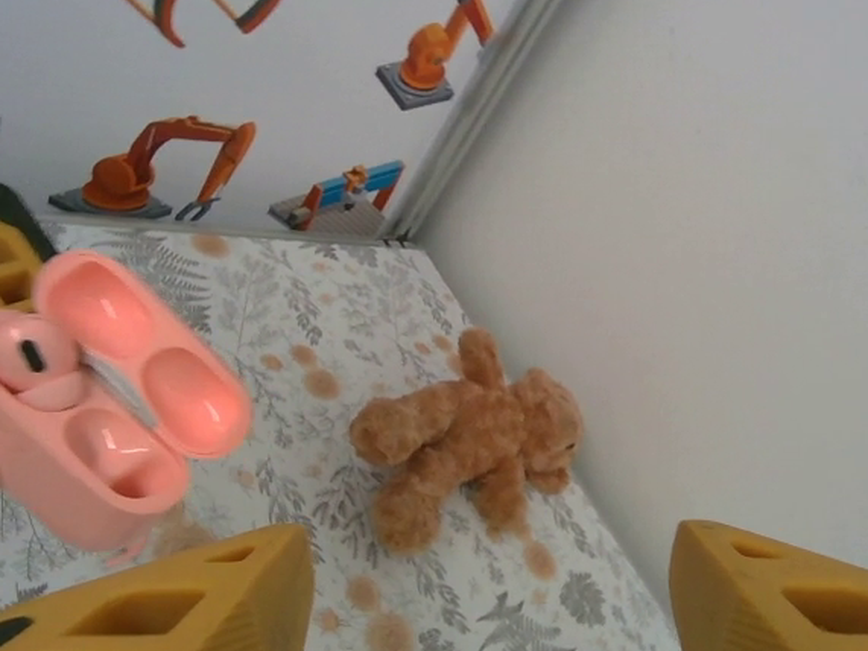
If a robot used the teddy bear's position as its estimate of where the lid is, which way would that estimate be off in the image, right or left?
right
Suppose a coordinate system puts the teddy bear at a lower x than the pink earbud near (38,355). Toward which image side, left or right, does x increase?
left
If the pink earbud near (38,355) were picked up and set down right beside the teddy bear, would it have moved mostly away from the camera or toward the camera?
away from the camera
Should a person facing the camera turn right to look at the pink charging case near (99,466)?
yes
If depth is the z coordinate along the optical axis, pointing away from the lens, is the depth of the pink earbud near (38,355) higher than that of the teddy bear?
no
